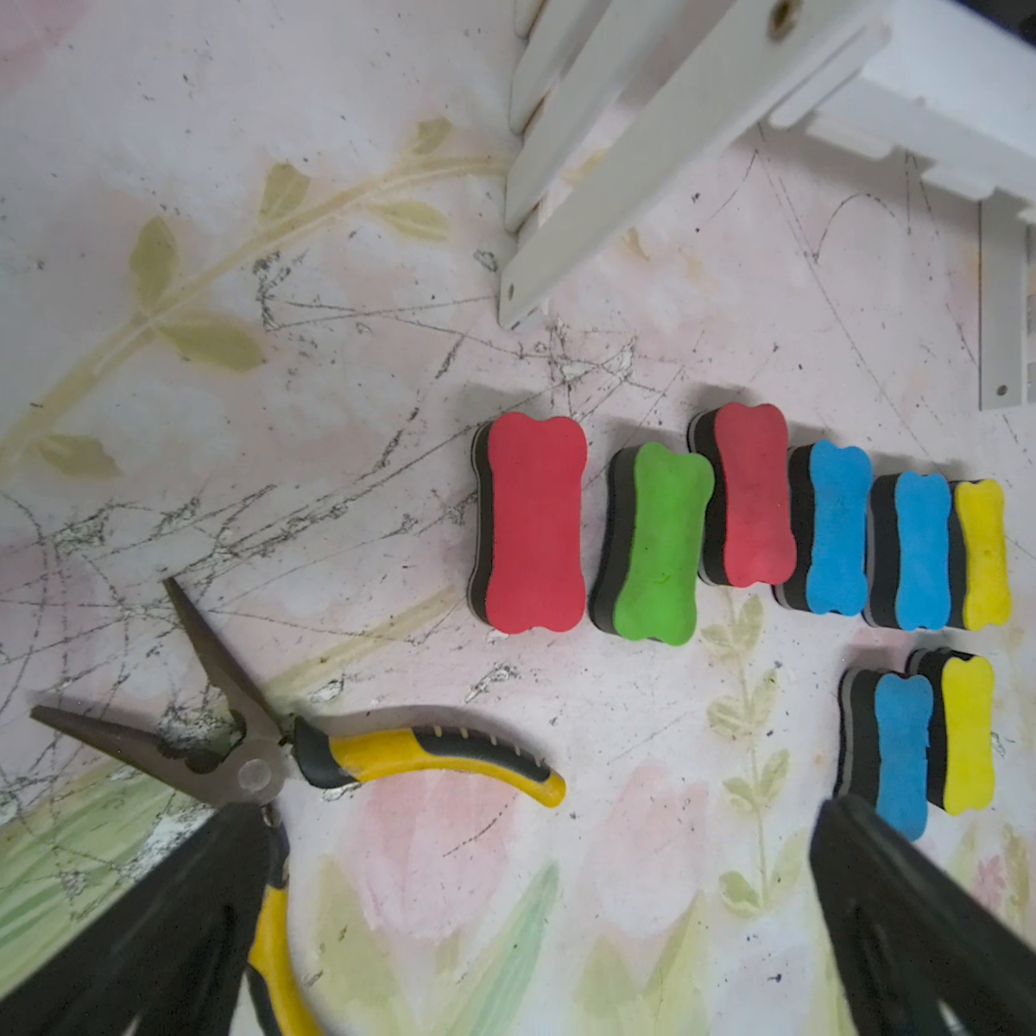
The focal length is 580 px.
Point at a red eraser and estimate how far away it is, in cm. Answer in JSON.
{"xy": [531, 595], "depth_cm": 20.1}
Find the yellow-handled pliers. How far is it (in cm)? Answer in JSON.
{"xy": [226, 779], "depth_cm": 17.2}
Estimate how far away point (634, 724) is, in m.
0.239
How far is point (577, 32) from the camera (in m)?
0.180
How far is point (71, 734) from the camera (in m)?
0.161
